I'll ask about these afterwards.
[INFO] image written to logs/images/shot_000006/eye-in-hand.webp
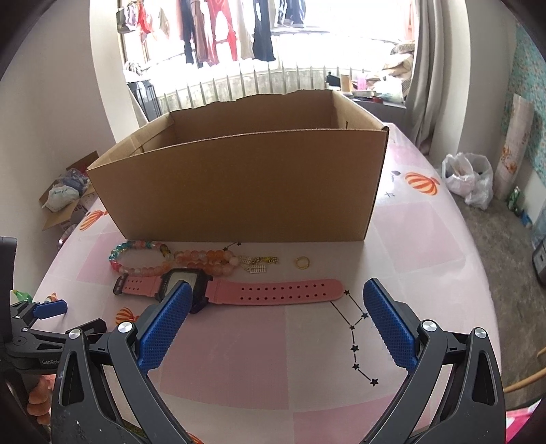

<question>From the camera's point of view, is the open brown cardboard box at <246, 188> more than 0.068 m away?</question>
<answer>yes</answer>
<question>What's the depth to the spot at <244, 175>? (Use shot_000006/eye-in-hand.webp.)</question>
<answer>0.154 m</answer>
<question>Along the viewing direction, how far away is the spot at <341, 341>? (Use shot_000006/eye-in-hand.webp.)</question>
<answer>0.124 m</answer>
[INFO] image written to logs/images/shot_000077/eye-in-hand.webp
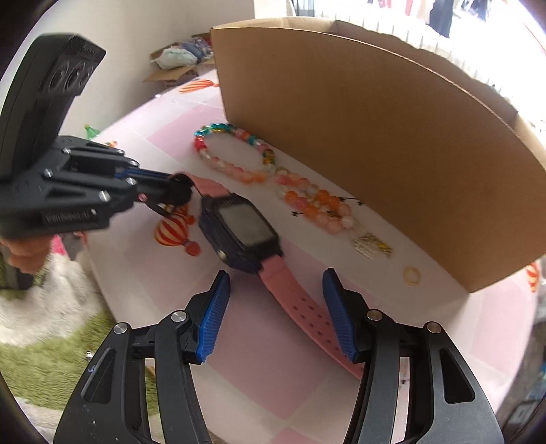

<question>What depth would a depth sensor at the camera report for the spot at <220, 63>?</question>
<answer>0.129 m</answer>
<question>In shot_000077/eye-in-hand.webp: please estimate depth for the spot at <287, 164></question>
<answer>0.173 m</answer>
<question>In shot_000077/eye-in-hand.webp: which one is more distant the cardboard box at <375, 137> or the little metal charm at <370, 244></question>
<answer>the little metal charm</answer>
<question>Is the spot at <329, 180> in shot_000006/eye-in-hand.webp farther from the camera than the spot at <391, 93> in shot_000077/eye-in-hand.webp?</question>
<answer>yes</answer>
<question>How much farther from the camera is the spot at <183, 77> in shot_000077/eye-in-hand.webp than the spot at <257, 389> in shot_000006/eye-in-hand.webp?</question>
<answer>0.681 m</answer>
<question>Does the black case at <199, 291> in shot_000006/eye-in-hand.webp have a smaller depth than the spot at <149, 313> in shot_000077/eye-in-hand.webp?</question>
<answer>no</answer>
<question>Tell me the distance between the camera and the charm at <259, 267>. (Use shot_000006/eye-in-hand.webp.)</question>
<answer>0.179 m</answer>
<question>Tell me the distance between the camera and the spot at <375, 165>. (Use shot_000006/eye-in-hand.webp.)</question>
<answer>0.132 m</answer>
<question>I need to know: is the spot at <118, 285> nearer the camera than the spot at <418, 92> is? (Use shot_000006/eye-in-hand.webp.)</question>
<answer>yes</answer>
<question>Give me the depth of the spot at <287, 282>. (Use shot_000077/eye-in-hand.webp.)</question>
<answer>0.109 m</answer>
